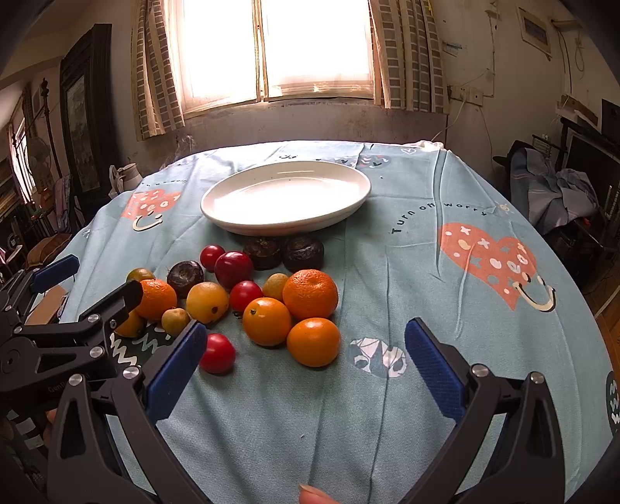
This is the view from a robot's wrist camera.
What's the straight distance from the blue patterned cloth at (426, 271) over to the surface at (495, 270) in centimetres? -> 8.6
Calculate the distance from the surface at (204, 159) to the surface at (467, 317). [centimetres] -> 72.2
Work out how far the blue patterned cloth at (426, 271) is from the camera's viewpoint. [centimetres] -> 21.7
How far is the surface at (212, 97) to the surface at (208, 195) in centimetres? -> 107.1
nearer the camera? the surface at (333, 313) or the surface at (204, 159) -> surface at (333, 313)
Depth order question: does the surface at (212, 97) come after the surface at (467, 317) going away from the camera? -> yes
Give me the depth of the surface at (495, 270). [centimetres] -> 19.8
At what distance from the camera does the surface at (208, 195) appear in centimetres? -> 35.0
